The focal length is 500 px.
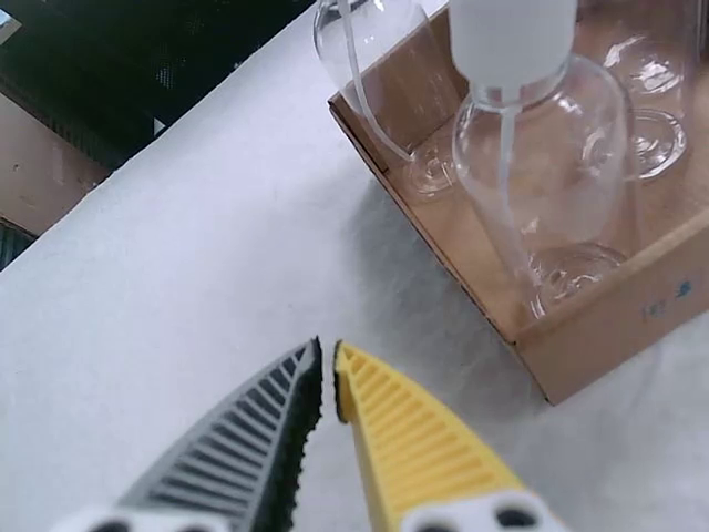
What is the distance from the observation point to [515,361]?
6.54 inches

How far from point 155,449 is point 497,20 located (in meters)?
0.211

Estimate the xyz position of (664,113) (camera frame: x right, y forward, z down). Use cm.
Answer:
(11.3, 17.8, -5.2)

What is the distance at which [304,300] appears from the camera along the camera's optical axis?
21.8 centimetres

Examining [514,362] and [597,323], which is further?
[514,362]

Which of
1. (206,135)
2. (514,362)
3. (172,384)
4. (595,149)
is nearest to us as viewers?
(595,149)

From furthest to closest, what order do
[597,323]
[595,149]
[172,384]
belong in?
[172,384] > [597,323] > [595,149]

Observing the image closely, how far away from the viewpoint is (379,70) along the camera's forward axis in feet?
0.575

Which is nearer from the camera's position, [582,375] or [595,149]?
[595,149]

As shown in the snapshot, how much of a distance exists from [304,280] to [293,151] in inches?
3.20

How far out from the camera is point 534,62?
0.281ft

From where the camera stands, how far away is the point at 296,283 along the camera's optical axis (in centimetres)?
22.5

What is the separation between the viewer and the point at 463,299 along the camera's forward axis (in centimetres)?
18.4

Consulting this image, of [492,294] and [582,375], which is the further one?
[492,294]

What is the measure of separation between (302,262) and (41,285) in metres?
0.197

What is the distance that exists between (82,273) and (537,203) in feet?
0.927

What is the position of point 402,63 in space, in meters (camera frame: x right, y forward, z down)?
(0.021, 0.179, -0.070)

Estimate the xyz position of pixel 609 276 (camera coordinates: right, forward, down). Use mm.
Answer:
(61, 116, 4)

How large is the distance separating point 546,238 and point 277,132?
0.195 meters

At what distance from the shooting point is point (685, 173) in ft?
0.552

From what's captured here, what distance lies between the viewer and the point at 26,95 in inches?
27.34

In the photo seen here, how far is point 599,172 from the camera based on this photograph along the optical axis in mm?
100

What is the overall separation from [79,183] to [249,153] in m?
0.534
